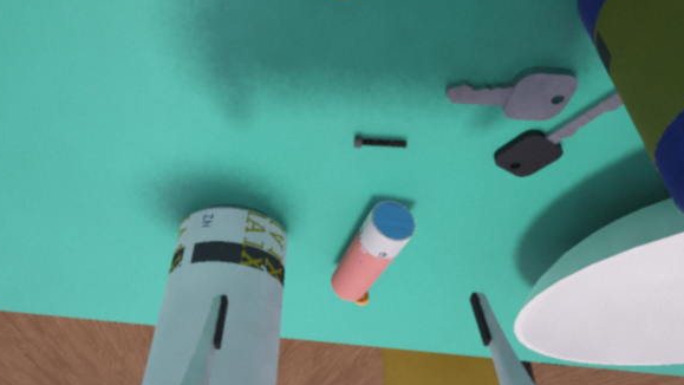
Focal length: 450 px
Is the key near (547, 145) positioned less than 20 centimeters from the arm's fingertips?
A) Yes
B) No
A)
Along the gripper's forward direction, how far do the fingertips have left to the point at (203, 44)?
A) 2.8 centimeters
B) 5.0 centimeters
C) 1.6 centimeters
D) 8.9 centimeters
B)
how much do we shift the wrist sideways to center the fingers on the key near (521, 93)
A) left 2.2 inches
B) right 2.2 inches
B)
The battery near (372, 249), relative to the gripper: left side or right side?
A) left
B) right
B)
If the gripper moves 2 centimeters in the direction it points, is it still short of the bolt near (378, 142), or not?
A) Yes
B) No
A)
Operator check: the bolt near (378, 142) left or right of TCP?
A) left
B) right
B)
